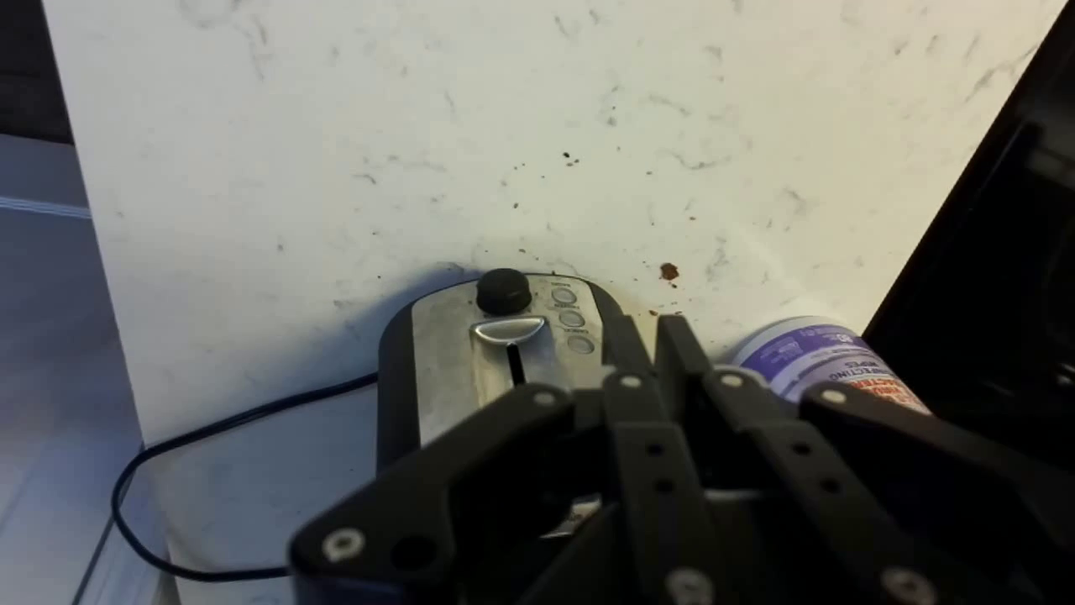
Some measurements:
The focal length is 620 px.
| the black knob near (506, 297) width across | 27 mm |
